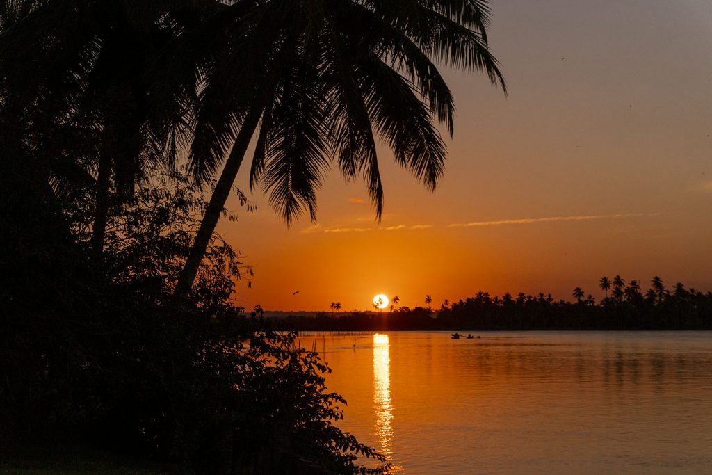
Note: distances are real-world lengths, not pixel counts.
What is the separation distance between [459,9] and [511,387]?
118 ft

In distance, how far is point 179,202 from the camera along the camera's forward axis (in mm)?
11984

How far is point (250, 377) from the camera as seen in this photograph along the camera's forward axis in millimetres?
11602

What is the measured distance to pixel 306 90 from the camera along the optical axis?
1548 centimetres

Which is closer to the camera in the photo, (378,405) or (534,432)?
(534,432)

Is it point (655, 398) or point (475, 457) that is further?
point (655, 398)

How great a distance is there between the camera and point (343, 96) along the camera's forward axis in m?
13.6

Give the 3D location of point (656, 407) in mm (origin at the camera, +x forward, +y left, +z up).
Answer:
(35781, -15523, -8778)

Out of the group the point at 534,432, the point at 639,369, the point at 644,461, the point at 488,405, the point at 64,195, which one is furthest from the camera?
the point at 639,369

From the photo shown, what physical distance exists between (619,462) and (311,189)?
14184mm

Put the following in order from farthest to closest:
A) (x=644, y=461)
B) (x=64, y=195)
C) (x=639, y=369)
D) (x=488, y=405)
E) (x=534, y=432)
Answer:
(x=639, y=369) → (x=488, y=405) → (x=534, y=432) → (x=644, y=461) → (x=64, y=195)

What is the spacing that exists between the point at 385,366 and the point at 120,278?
204ft

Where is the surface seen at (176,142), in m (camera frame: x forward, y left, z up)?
(17.00, 4.42, 2.34)

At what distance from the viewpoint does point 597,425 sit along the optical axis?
99.2ft

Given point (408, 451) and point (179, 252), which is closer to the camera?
point (179, 252)

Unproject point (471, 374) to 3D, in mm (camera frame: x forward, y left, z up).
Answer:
(58000, -9651, -11488)

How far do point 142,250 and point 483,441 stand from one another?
62.4 ft

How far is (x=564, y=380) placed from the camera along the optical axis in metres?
51.0

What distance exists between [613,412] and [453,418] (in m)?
8.59

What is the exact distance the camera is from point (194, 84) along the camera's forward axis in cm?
1468

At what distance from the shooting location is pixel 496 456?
23781mm

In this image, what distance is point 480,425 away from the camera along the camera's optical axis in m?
30.0

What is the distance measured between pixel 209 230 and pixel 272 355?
9.29ft
